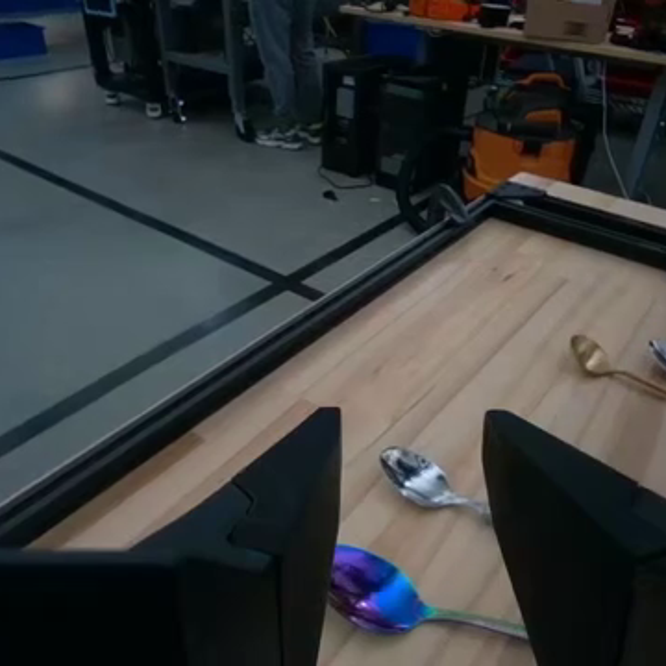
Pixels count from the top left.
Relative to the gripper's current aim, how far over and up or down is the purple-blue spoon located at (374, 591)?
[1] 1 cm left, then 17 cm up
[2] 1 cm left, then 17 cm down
2
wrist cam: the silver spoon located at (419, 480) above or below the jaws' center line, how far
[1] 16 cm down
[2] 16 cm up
1
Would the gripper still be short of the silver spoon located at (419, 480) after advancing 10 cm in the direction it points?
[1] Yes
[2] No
1
